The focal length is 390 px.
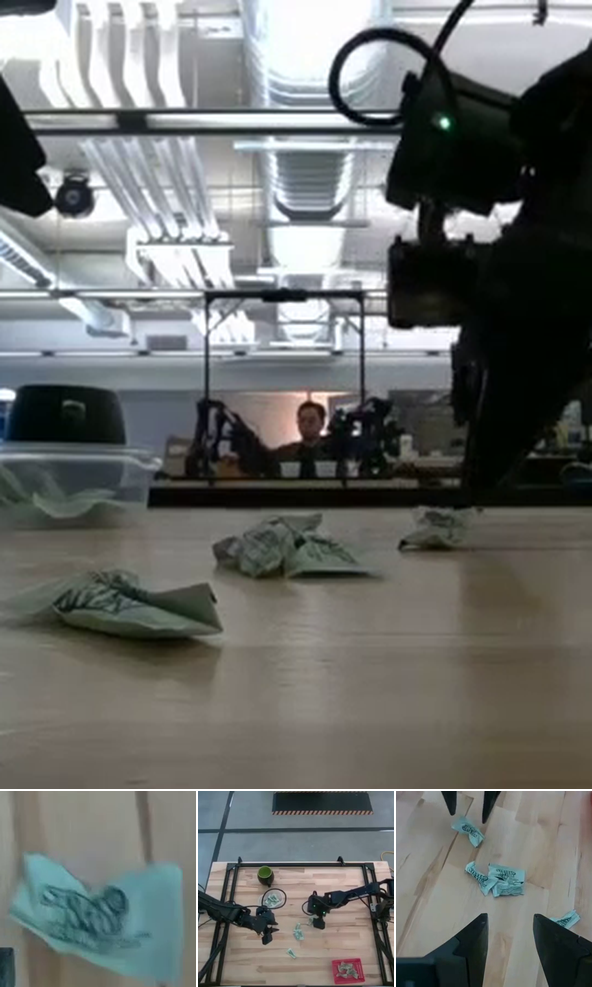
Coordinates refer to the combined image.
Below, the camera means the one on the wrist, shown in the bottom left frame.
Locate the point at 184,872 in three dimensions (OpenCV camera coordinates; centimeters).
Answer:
(2.7, -0.5, 12.6)

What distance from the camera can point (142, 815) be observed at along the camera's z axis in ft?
0.423

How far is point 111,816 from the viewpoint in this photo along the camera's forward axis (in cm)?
13.1

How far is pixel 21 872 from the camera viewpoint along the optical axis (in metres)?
0.135

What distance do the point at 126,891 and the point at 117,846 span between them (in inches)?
0.66

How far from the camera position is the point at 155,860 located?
127 mm

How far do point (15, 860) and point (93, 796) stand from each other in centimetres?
3.4

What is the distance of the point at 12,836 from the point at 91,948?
48 mm

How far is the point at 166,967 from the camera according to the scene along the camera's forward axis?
4.73 inches

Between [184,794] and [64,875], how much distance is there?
0.154 ft

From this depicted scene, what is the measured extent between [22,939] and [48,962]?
12 mm

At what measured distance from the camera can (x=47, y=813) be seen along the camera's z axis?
135 mm

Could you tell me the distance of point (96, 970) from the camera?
12.8 centimetres

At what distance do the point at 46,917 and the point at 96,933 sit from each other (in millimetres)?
18

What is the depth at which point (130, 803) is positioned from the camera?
130mm

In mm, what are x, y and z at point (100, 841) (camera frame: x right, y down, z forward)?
(1, -15, 131)

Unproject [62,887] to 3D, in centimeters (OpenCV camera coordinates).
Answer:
(-1.2, 0.0, 12.8)

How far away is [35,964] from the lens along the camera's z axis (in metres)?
0.132
